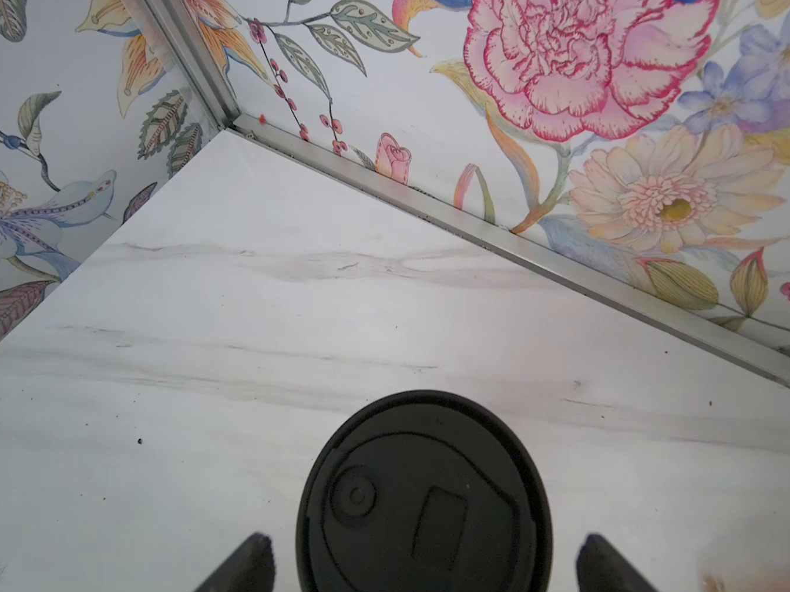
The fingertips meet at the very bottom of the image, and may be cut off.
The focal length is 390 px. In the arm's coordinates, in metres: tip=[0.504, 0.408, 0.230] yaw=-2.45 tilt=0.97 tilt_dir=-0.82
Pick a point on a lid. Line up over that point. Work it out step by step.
Lid: pixel (423, 541)
Where the gripper would land: (432, 563)
Error right in the image ≈ -0.003 m
Error up in the image ≈ 0.005 m
Image right, in the arm's axes = (cos(yaw), sin(yaw)) = (cos(-2.45), sin(-2.45)) = (-0.770, -0.638)
Image up, in the arm's axes = (-sin(yaw), cos(yaw)) = (0.638, -0.770)
Move = error right × image right + error up × image up = -0.003 × (-0.770, -0.638) + 0.005 × (0.638, -0.770) = (0.005, -0.002) m
Goal = tip + move = (0.504, 0.408) + (0.005, -0.002) = (0.509, 0.406) m
Distance to move = √(0.005² + (-0.002)²) = 0.005 m
Lined up already (within 0.02 m)? 0.005 < 0.02, so yes
